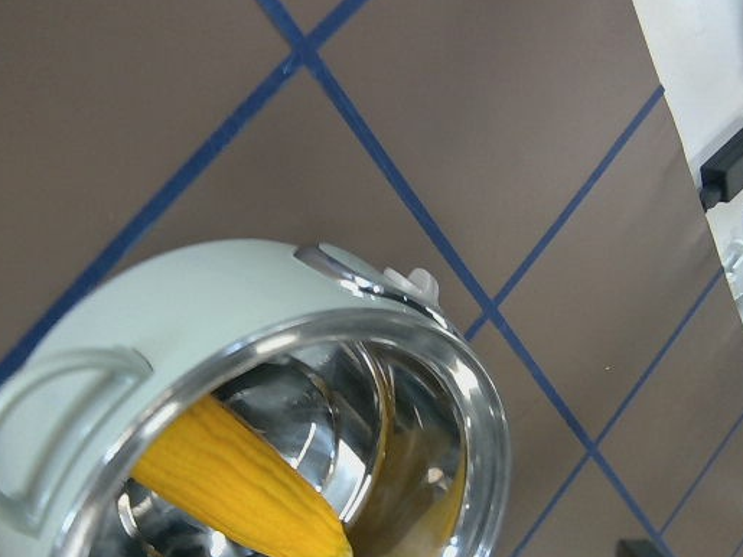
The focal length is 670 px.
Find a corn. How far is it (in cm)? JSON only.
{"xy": [209, 466], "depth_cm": 30.4}
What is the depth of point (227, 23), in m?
0.337
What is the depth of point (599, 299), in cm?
58.3
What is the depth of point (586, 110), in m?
0.497
